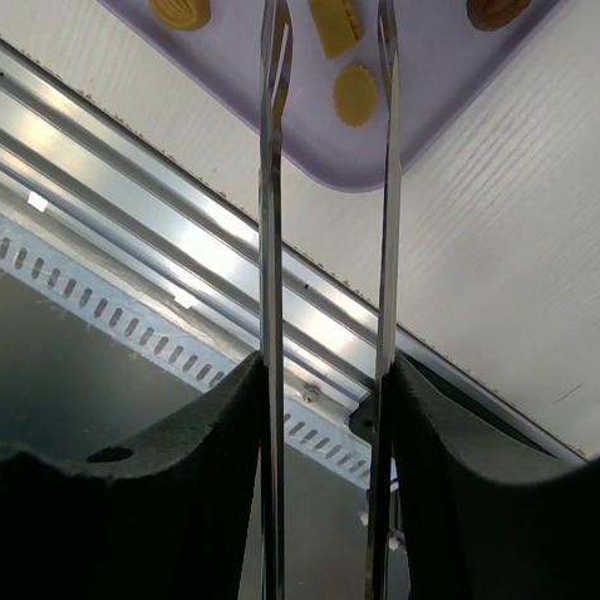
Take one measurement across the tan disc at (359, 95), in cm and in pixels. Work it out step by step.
Actual span ~ 1.9 cm
Opposite edges: (333, 95), (377, 95)
Span in pixels = 377 - 333 = 44 px
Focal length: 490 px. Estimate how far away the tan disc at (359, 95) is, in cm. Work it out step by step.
Distance from the camera = focal length * actual span / span in pixels = 490 * 1.9 / 44 = 21.2 cm
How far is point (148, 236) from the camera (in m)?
0.284
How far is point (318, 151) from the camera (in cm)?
24.4
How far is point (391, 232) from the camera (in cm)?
26.1
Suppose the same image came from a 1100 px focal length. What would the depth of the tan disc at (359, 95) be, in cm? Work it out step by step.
Distance from the camera = focal length * actual span / span in pixels = 1100 * 1.9 / 44 = 47.5 cm
